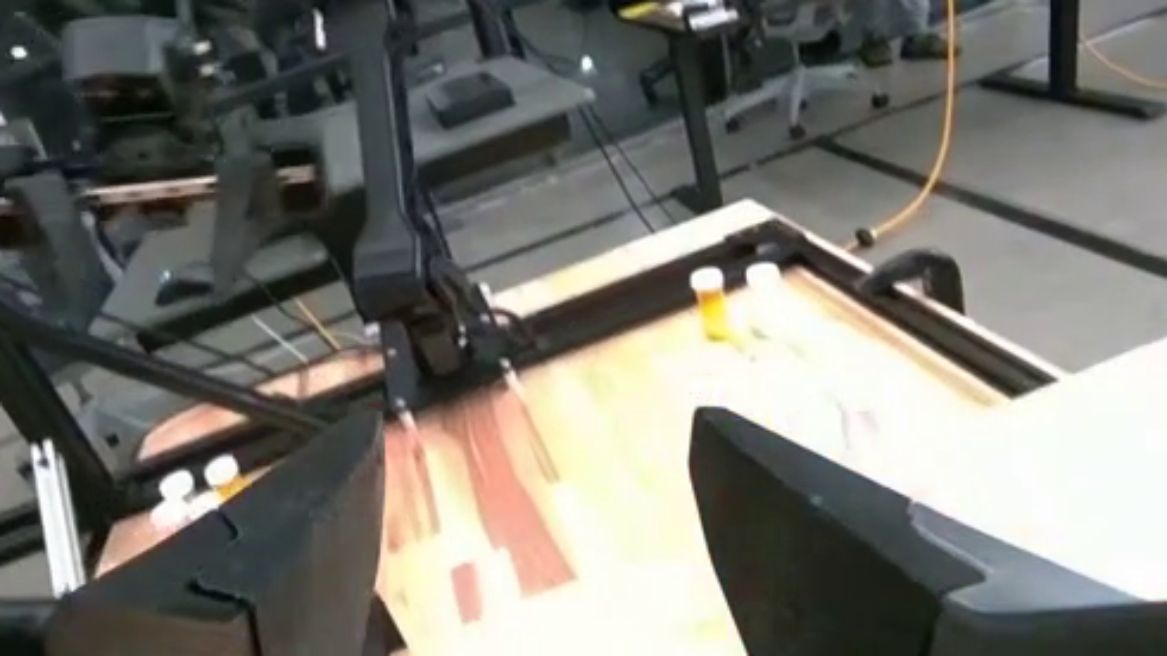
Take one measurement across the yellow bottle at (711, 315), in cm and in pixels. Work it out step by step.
Real size ≈ 6.5 cm
Endpoints: (705, 270), (715, 340)
Size in the image = √((715 − 705)² + (340 − 270)²) = 71 px
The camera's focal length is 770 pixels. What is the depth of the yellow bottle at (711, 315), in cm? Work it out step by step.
Distance = focal length × real size / size in the image = 770 × 6.5 / 71 = 70.5 cm
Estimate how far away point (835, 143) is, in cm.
318.3
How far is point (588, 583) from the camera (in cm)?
31.4
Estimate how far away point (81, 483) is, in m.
0.72
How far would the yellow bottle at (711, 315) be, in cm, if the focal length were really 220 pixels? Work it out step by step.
Distance = focal length × real size / size in the image = 220 × 6.5 / 71 = 20.1 cm
